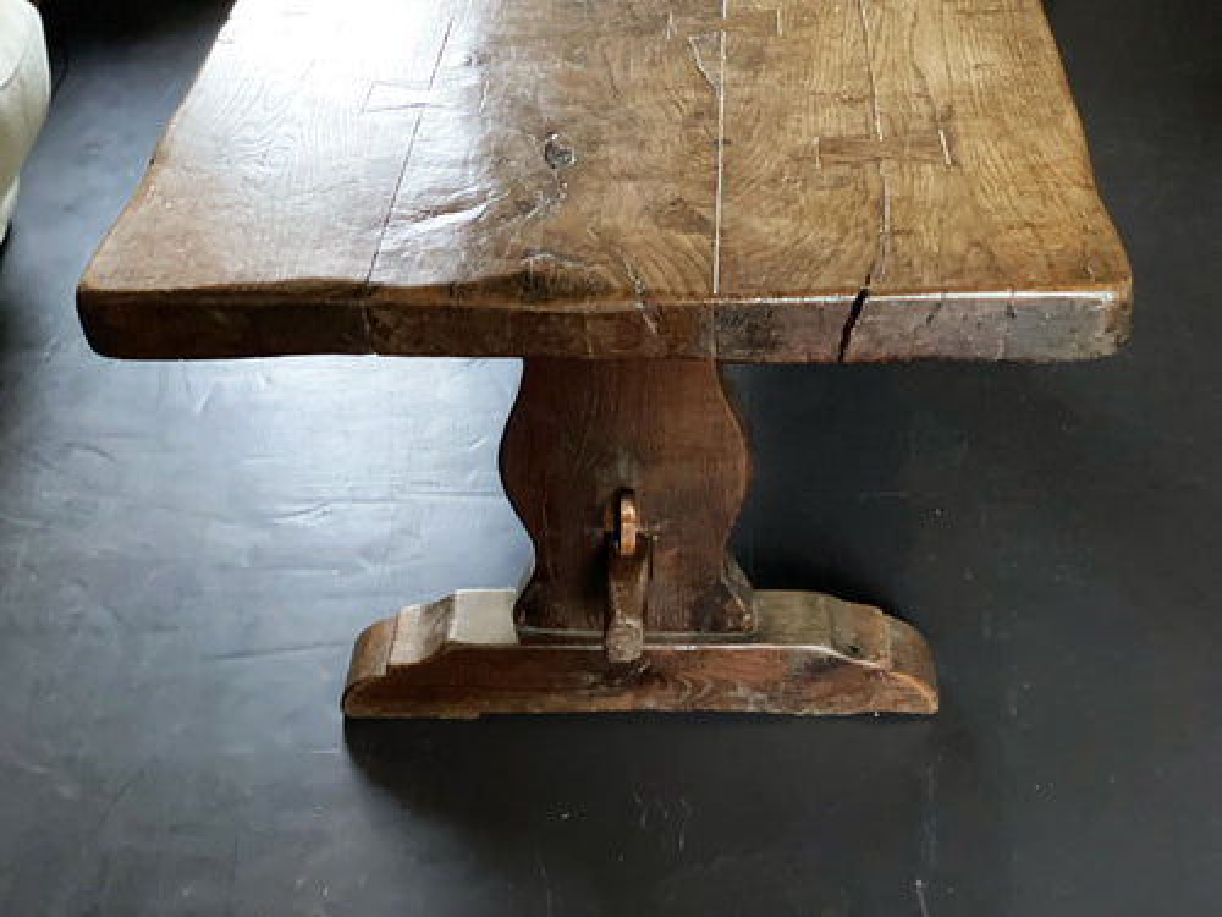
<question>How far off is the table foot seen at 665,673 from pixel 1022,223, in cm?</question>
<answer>69.6cm</answer>
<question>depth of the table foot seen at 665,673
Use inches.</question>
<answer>80.7in</answer>
